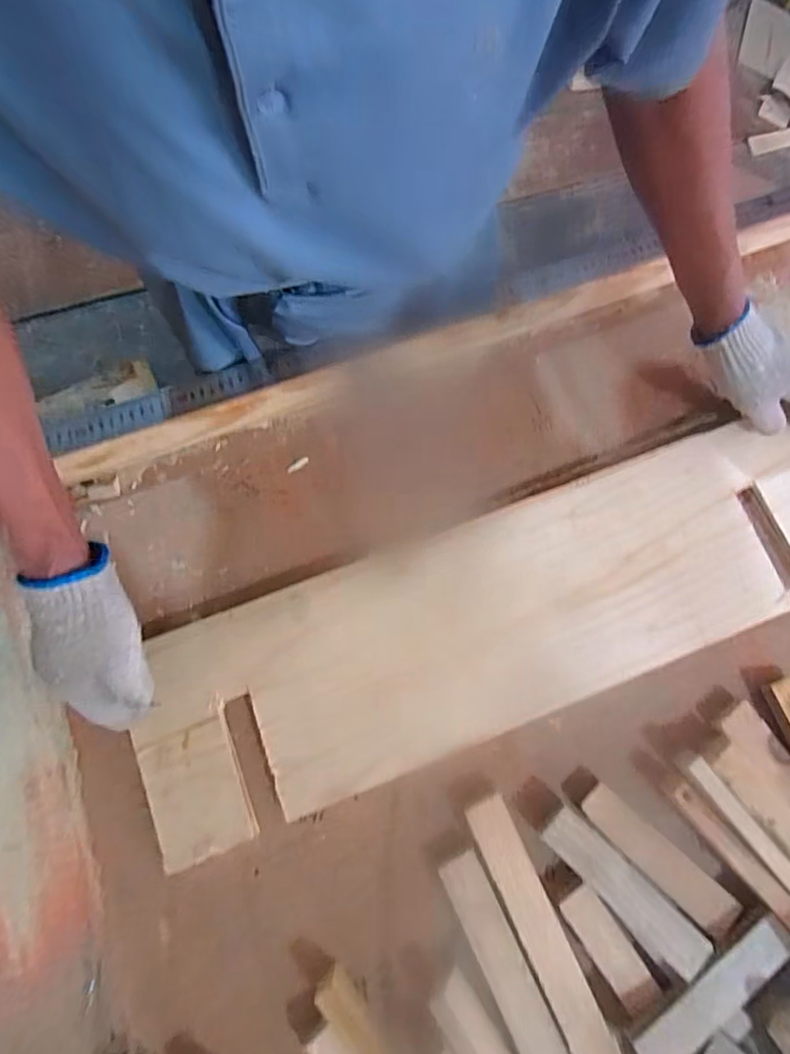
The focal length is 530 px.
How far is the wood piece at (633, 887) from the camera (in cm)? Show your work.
Opposite edges: (550, 819), (701, 970)
Physical size ≈ 18.5 cm
Apparent size = √((701 - 550)² + (970 - 819)²) = 214 px
Distance from the camera = focal length · physical size / apparent size = 530 · 18.5 / 214 = 45.8 cm
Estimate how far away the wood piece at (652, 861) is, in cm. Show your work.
Opposite edges: (589, 792), (732, 926)
Physical size ≈ 17.9 cm
Apparent size = √((732 - 589)² + (926 - 792)²) = 196 px
Distance from the camera = focal length · physical size / apparent size = 530 · 17.9 / 196 = 48.4 cm
